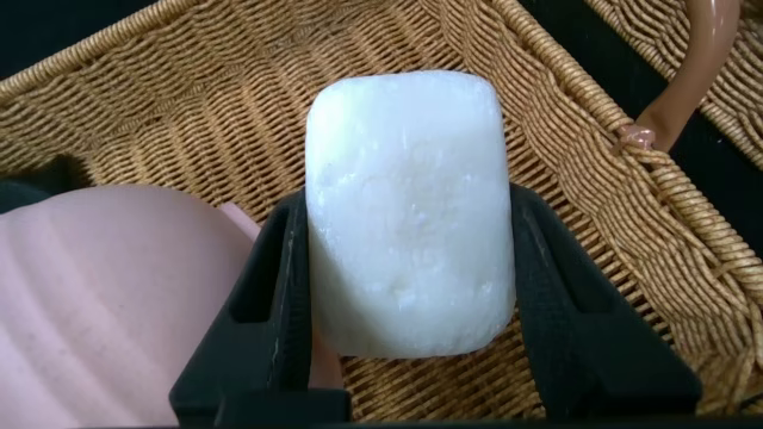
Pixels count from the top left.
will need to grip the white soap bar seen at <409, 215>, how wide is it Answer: My estimate is 60 millimeters.
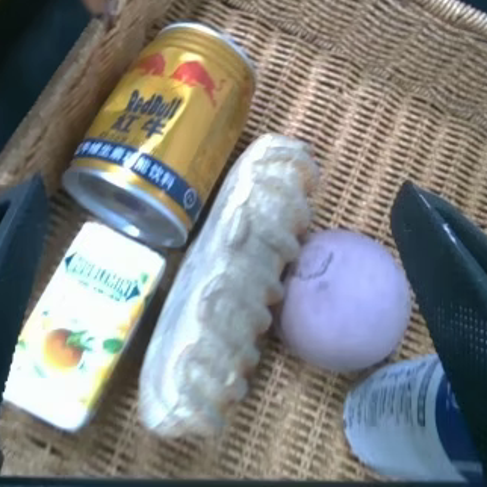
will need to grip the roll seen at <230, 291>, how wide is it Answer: My estimate is 43 millimeters.
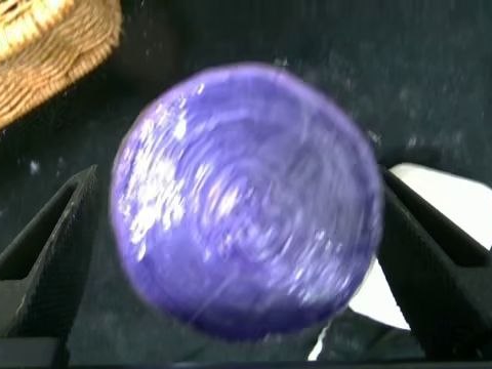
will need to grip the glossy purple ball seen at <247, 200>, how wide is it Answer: My estimate is 60 millimeters.
